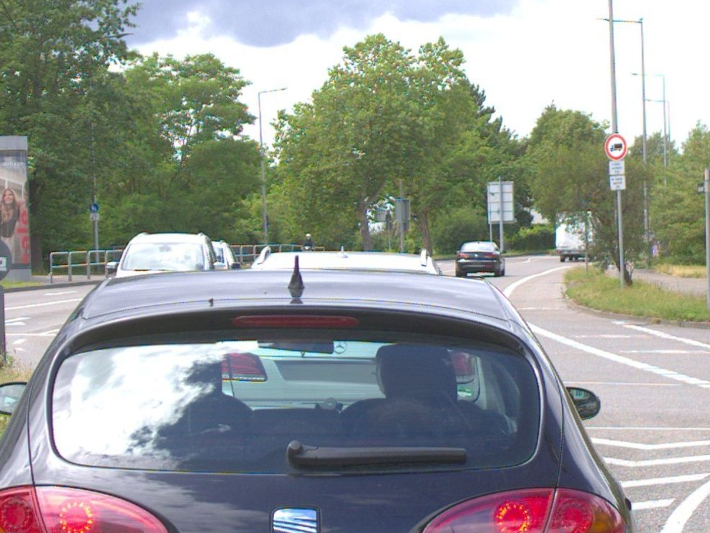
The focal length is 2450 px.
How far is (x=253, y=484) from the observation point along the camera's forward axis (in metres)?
5.83

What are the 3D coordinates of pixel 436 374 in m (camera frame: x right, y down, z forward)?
(0.19, 0.24, 5.62)

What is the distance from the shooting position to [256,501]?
18.0ft

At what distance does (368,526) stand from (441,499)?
19 cm

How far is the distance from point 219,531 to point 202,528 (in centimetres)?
8

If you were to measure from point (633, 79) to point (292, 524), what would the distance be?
59938mm

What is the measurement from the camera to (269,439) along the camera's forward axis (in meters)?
5.94

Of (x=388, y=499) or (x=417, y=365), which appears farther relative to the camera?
(x=417, y=365)

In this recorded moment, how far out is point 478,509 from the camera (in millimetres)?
5372

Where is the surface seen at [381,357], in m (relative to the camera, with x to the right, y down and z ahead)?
(0.06, 0.21, 5.61)

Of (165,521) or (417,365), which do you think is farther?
(417,365)

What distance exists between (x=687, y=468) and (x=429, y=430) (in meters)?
11.4

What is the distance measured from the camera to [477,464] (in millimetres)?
5704

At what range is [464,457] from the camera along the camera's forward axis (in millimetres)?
5949

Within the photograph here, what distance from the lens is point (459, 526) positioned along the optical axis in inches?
209

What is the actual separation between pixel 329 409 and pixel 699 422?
1615cm

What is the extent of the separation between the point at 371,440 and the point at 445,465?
791 millimetres

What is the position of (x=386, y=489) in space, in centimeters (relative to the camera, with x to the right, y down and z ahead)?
(7, 48, 530)

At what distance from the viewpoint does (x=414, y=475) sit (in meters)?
5.86

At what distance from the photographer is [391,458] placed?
19.9 ft
